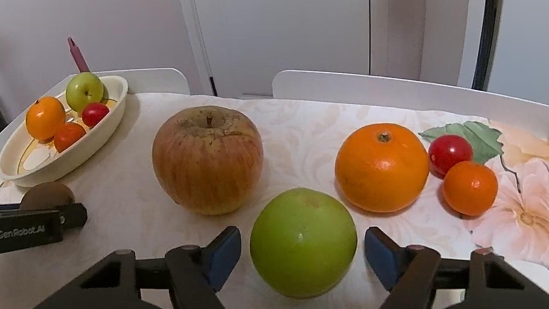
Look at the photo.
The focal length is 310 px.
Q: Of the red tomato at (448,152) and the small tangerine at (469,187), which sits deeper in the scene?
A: The red tomato.
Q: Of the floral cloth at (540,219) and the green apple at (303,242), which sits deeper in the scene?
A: The floral cloth.
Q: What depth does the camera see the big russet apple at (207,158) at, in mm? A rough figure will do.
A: 159 millimetres.
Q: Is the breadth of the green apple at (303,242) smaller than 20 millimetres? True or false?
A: False.
